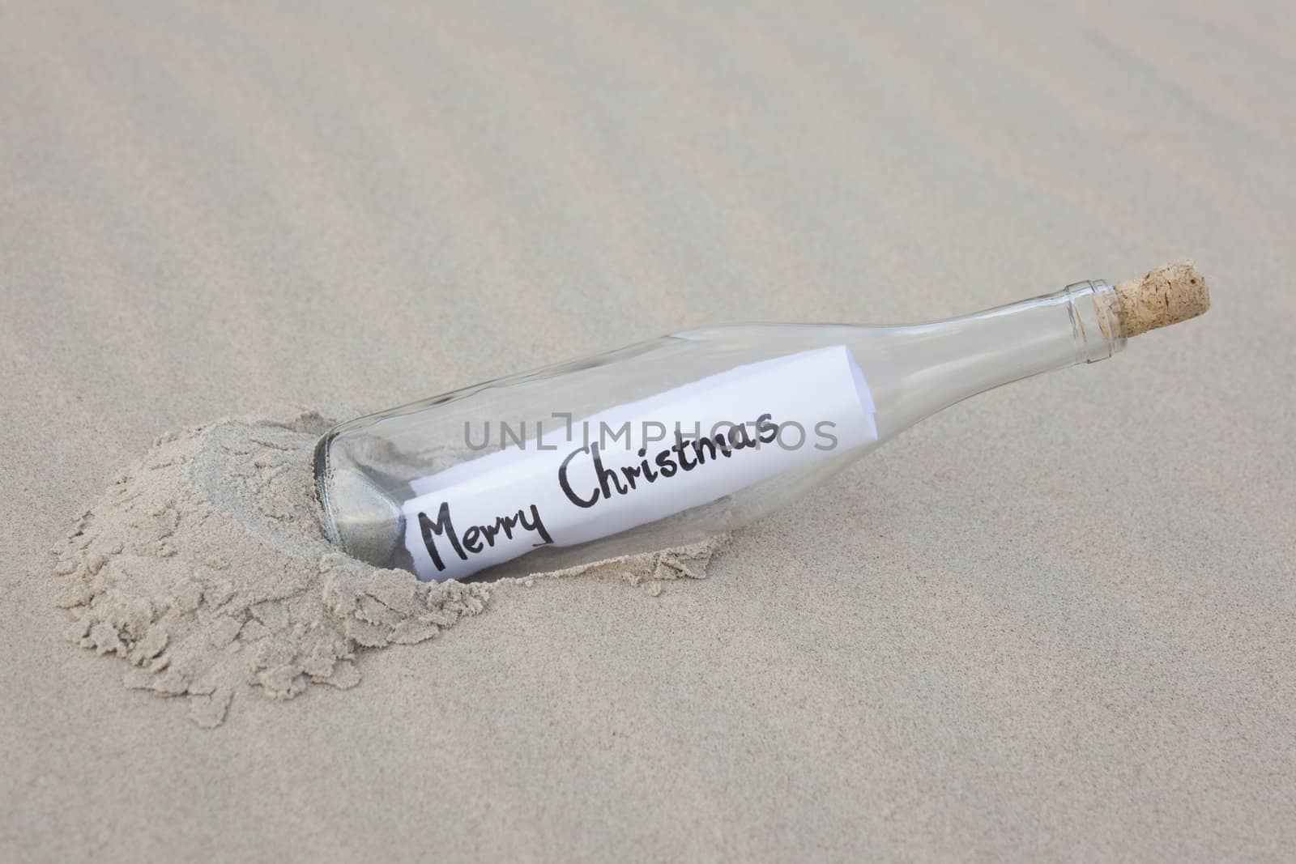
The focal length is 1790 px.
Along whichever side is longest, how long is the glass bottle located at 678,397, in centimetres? 31 centimetres
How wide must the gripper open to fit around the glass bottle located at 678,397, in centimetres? 7 centimetres
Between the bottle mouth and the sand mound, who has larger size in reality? the sand mound
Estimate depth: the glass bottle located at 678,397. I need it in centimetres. 61 centimetres
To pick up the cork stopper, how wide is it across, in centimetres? 2 centimetres
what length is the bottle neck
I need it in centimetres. 9 centimetres
